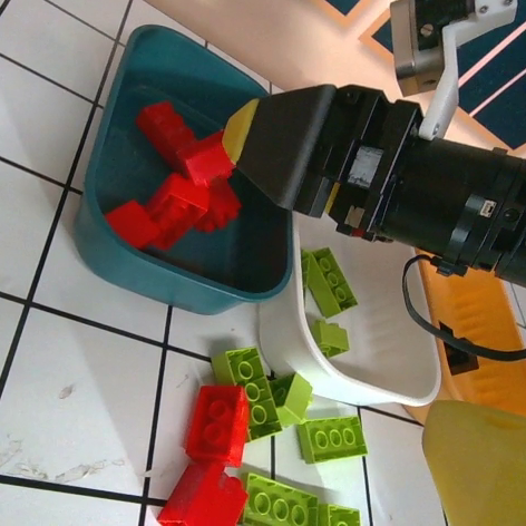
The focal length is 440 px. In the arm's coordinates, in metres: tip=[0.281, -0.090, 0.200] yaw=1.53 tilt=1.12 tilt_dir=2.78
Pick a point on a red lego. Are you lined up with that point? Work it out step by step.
Red lego: pixel (221, 415)
Spot straight below the gripper: (4, 489)
Offset right in the picture: about 0.121 m
Offset up in the picture: about 0.048 m
Picture right, in the arm's axes = (cos(yaw), sin(yaw)) = (cos(1.53), sin(1.53)) = (0.041, 0.999)
Picture up, in the arm's axes = (-sin(yaw), cos(yaw)) = (-0.999, 0.041)
Move = offset right * picture right + offset up * picture up = 0.121 * (0.041, 0.999) + 0.048 * (-0.999, 0.041) = (-0.043, 0.123) m
Goal = tip + move = (0.281, -0.090) + (-0.043, 0.123) = (0.238, 0.033) m
Length of the move = sqrt((-0.043)^2 + 0.123^2) = 0.130 m
Lined up (within 0.02 m)? 0.130 >= 0.02, so no
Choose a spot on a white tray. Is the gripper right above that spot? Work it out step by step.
White tray: pixel (390, 363)
Spot straight below the gripper: (4, 489)
Offset right in the picture: about 0.314 m
Offset up in the picture: about 0.118 m
Picture right, in the arm's axes = (cos(yaw), sin(yaw)) = (cos(1.53), sin(1.53)) = (0.041, 0.999)
Picture up, in the arm's axes = (-sin(yaw), cos(yaw)) = (-0.999, 0.041)
Move = offset right * picture right + offset up * picture up = 0.314 * (0.041, 0.999) + 0.118 * (-0.999, 0.041) = (-0.105, 0.319) m
Goal = tip + move = (0.281, -0.090) + (-0.105, 0.319) = (0.176, 0.229) m
Length of the move = sqrt((-0.105)^2 + 0.319^2) = 0.336 m
Lined up (within 0.02 m)? 0.336 >= 0.02, so no
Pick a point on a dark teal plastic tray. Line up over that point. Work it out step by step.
Dark teal plastic tray: pixel (216, 270)
Spot straight below the gripper: (4, 489)
Offset right in the picture: about 0.132 m
Offset up in the picture: about 0.173 m
Picture right, in the arm's axes = (cos(yaw), sin(yaw)) = (cos(1.53), sin(1.53)) = (0.041, 0.999)
Picture up, in the arm's axes = (-sin(yaw), cos(yaw)) = (-0.999, 0.041)
Move = offset right * picture right + offset up * picture up = 0.132 * (0.041, 0.999) + 0.173 * (-0.999, 0.041) = (-0.167, 0.139) m
Goal = tip + move = (0.281, -0.090) + (-0.167, 0.139) = (0.114, 0.049) m
Length of the move = sqrt((-0.167)^2 + 0.139^2) = 0.217 m
Lined up already (within 0.02 m)? 0.217 >= 0.02, so no
